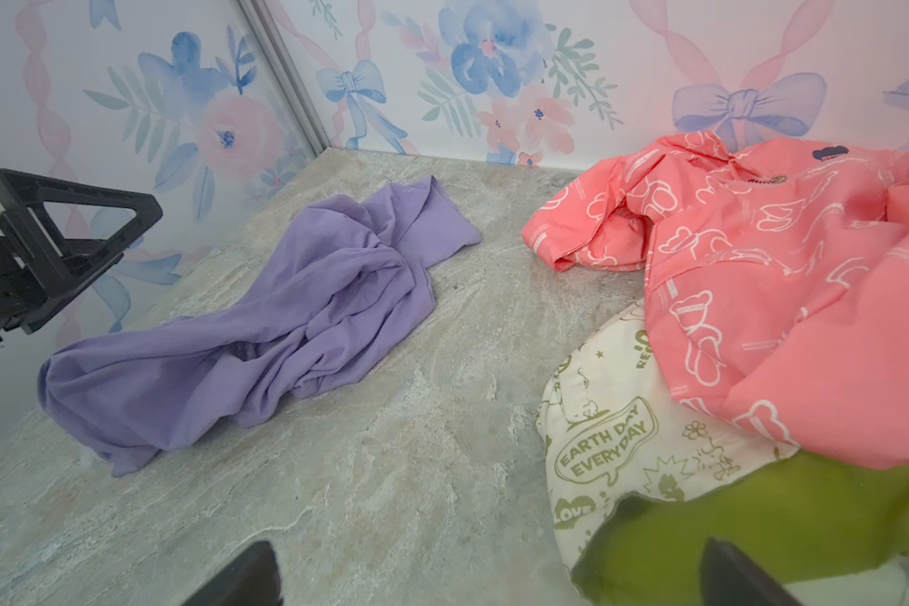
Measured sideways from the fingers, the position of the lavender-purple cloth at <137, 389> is 32 centimeters to the left.
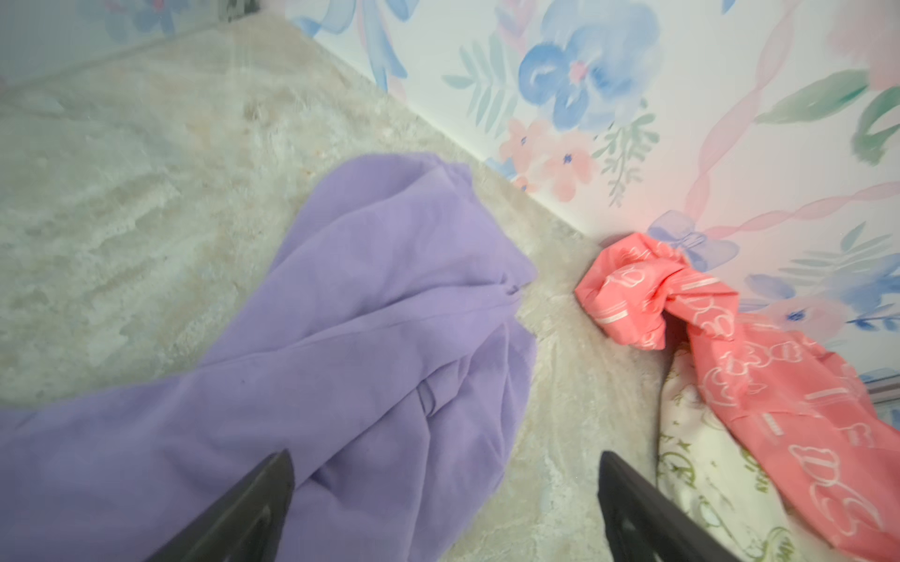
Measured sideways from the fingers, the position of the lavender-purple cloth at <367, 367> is 4 centimeters to the left.
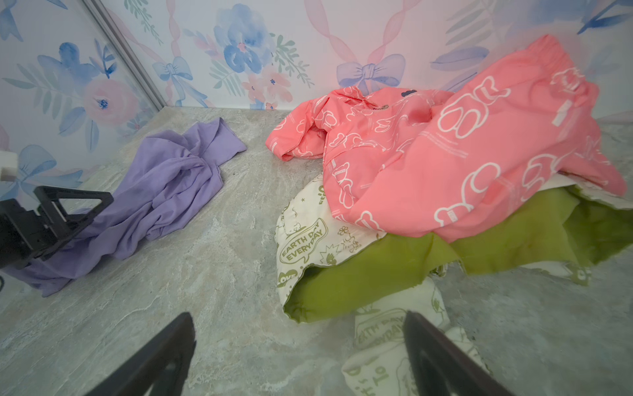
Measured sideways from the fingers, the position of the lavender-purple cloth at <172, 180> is 25 centimeters to the left.
